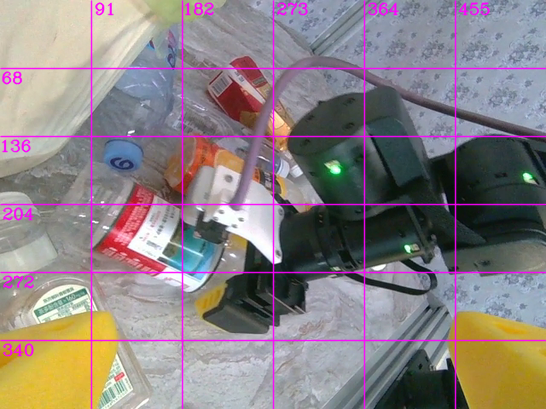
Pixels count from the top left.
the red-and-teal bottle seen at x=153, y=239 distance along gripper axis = 6 inches
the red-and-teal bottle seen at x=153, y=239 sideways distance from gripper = Left 4 inches
